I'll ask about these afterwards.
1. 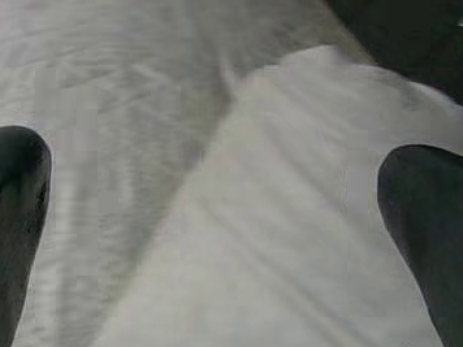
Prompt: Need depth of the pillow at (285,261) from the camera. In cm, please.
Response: 41.5 centimetres

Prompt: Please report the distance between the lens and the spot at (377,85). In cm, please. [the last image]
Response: 68.4 centimetres

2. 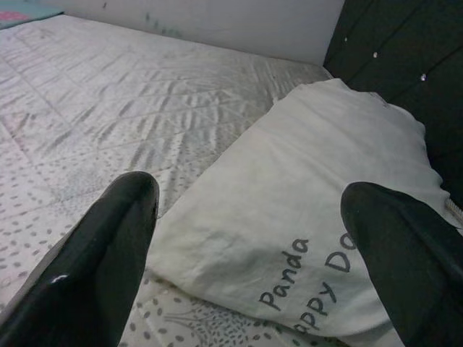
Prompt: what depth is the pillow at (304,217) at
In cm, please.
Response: 30.8 centimetres

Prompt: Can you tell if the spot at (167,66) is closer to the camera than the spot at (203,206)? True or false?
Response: false

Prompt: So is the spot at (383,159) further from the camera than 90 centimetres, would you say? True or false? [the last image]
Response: false

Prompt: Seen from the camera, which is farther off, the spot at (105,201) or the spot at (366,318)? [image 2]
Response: the spot at (366,318)

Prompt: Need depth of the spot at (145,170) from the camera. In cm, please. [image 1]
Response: 70.7 centimetres

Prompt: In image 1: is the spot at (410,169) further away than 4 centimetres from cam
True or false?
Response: true

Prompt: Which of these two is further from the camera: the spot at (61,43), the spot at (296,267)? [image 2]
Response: the spot at (61,43)

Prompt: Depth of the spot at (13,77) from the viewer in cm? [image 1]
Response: 83.0 centimetres

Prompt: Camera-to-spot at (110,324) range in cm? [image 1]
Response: 40.5 centimetres

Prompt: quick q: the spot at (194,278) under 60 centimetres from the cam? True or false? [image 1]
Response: true

